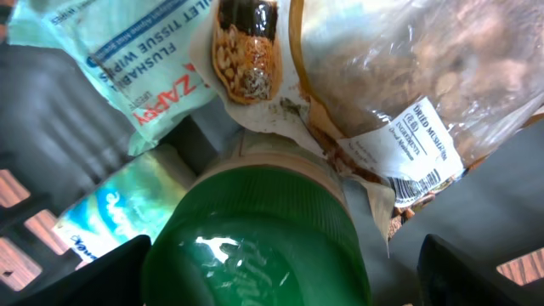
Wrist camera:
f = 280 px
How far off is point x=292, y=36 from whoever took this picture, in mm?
roughly 98 mm

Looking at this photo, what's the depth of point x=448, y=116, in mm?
roughly 105 mm

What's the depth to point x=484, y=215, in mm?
roughly 151 mm

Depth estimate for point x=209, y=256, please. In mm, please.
roughly 66 mm

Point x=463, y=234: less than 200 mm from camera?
yes

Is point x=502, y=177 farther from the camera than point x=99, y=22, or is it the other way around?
point x=502, y=177

